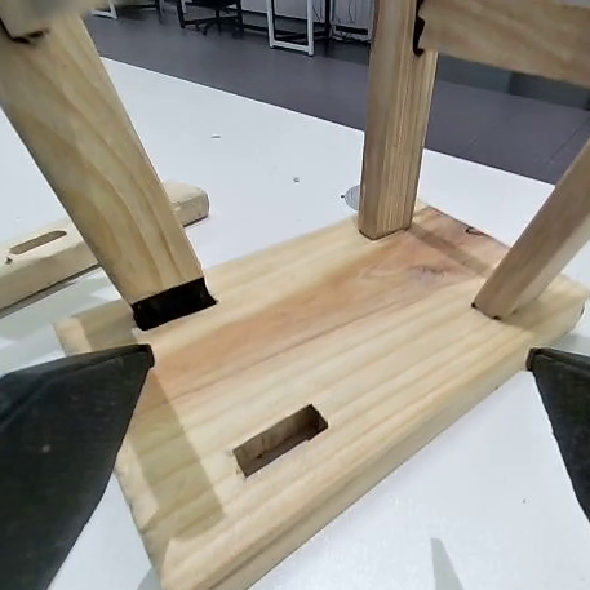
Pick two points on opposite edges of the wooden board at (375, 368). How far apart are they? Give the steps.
Real span ~ 23.0 cm
Opposite edges: (118, 475), (578, 285)
Span in the image = sqrt((578 - 118)**2 + (475 - 285)**2) = 498 px
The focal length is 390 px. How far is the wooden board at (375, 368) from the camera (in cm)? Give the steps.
Distance from the camera = focal length * real span / span in the image = 390 * 23.0 / 498 = 18.0 cm
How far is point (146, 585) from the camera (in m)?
0.128
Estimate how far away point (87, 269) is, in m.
0.246
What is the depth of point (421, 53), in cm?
20.1
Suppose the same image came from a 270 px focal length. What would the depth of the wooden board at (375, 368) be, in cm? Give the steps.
Distance from the camera = focal length * real span / span in the image = 270 * 23.0 / 498 = 12.5 cm
